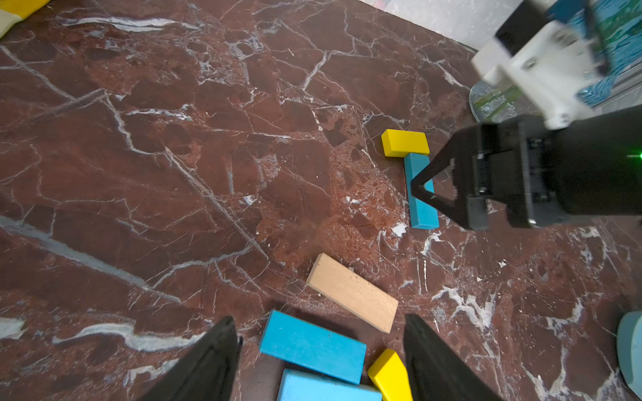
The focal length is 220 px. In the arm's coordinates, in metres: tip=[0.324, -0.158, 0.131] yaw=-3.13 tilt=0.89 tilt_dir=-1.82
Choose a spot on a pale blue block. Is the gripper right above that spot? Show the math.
Pale blue block: at (302, 386)
Going straight down, the gripper lands at: (280, 311)
Error right in the picture ≈ 0.019 m
Error up in the picture ≈ -0.051 m
Picture right, in the arm's axes = (cos(yaw), sin(yaw)) = (cos(-3.13), sin(-3.13)) = (-1.000, -0.012)
Picture up, in the arm's axes = (-sin(yaw), cos(yaw)) = (0.012, -1.000)
Move = error right · picture right + error up · picture up = 0.019 · (-1.000, -0.012) + (-0.051) · (0.012, -1.000) = (-0.020, 0.051) m
New position = tip + move = (0.324, -0.158) + (-0.020, 0.051) = (0.304, -0.107) m
Length of the move = √((-0.020)² + 0.051²) = 0.055 m
Lined up (within 0.02 m)? 0.055 ≥ 0.02, so no
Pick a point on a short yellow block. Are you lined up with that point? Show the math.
Short yellow block: at (402, 142)
Going straight down, the gripper lands at: (280, 311)
Error right in the picture ≈ 0.145 m
Error up in the picture ≈ 0.182 m
Picture right, in the arm's axes = (cos(yaw), sin(yaw)) = (cos(-3.13), sin(-3.13)) = (-1.000, -0.012)
Picture up, in the arm's axes = (-sin(yaw), cos(yaw)) = (0.012, -1.000)
Move = error right · picture right + error up · picture up = 0.145 · (-1.000, -0.012) + 0.182 · (0.012, -1.000) = (-0.143, -0.184) m
New position = tip + move = (0.324, -0.158) + (-0.143, -0.184) = (0.181, -0.342) m
Length of the move = √((-0.143)² + (-0.184)²) = 0.233 m
Lined up (within 0.02 m)? 0.233 ≥ 0.02, so no
